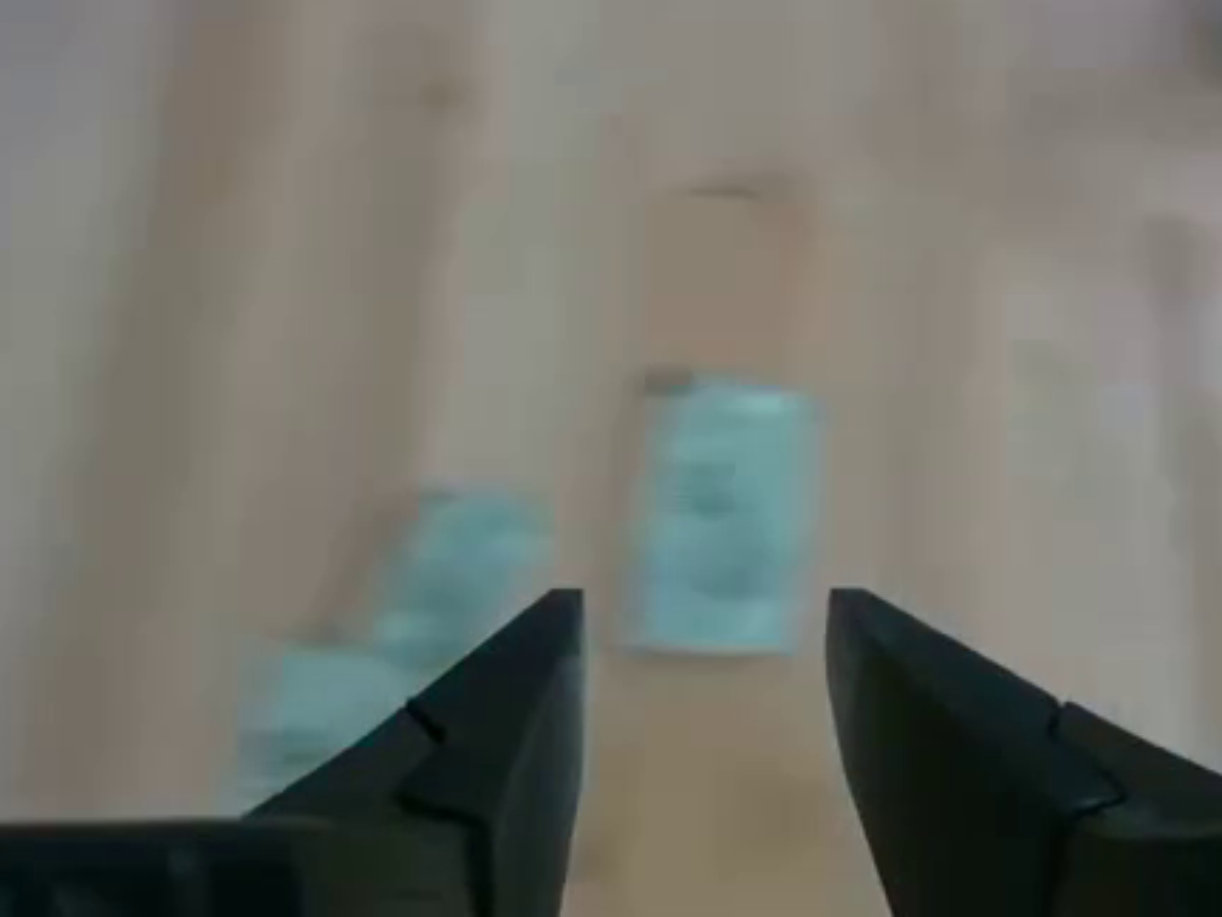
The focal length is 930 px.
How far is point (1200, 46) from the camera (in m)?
0.256
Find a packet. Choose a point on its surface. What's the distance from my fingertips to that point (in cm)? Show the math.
Where the fingertips would meet: at (729, 640), depth ≈ 10.9 cm
Packet: at (722, 516), depth ≈ 19.8 cm
Ahead = object depth - fingertip depth = 19.8 - 10.9 = 8.9 cm
Right of the fingertips ≈ 0.7 cm
Down from the fingertips ≈ -1.1 cm
Straight-line distance = √(ahead² + right² + down²) = √(8.9² + 0.7² + (-1.1)²) = 9.0 cm
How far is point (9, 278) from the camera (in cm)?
19.2
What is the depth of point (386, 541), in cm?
18.8
